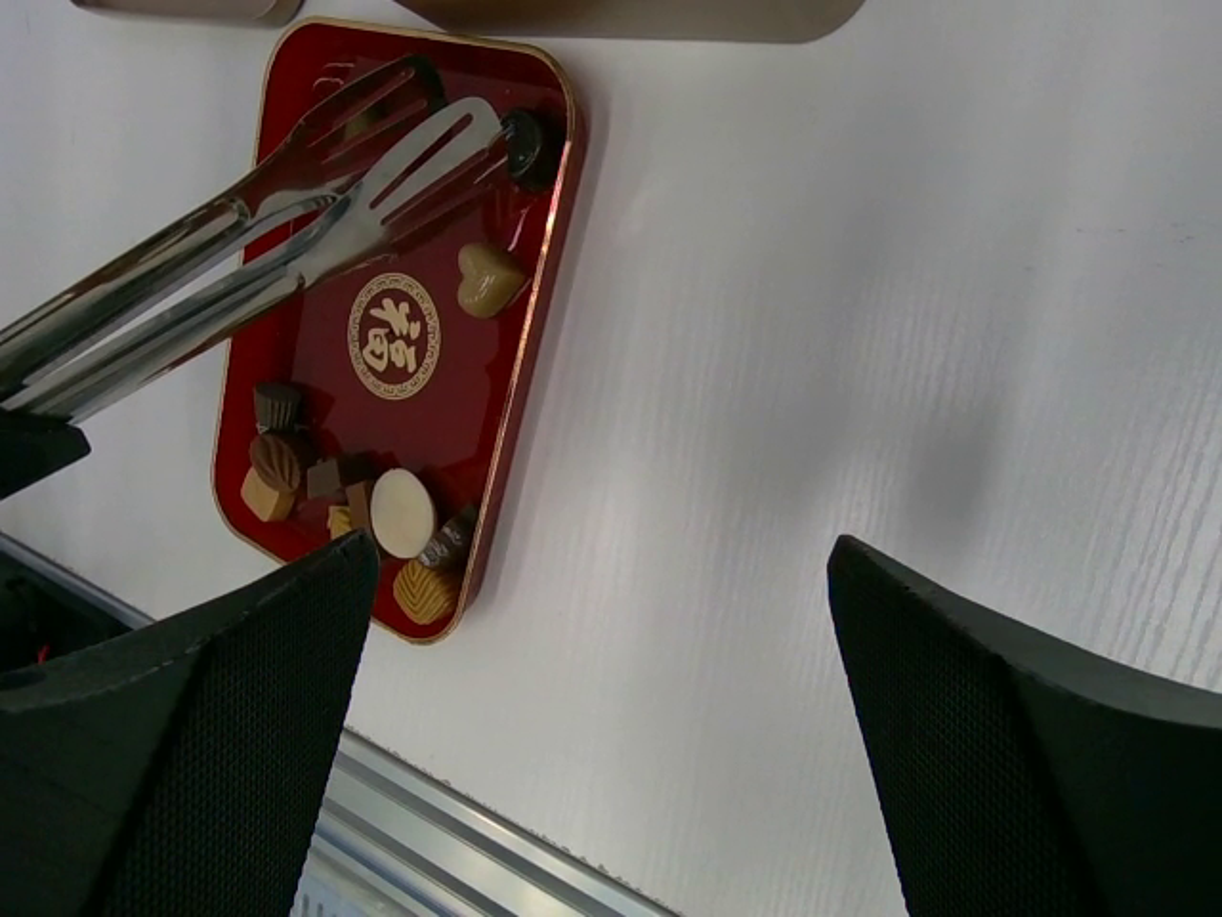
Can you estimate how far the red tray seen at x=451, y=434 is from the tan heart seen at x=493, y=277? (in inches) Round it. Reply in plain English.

Between the tan heart seen at x=493, y=277 and the red tray seen at x=451, y=434, the distance is 3 inches.

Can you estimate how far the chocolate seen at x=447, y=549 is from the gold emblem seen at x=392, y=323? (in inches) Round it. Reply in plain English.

Between the gold emblem seen at x=392, y=323 and the chocolate seen at x=447, y=549, the distance is 4 inches.

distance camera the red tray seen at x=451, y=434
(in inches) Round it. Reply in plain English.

In camera coordinates, the red tray seen at x=451, y=434 has a depth of 13 inches.

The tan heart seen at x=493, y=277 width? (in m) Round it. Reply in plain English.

To grasp the tan heart seen at x=493, y=277, the gripper must open about 0.03 metres.

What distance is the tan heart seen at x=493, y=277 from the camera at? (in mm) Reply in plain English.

The camera is separated from the tan heart seen at x=493, y=277 by 289 millimetres.

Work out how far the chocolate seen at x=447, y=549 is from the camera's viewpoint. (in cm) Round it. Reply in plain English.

Relative to the camera, the chocolate seen at x=447, y=549 sits at a depth of 30 centimetres.

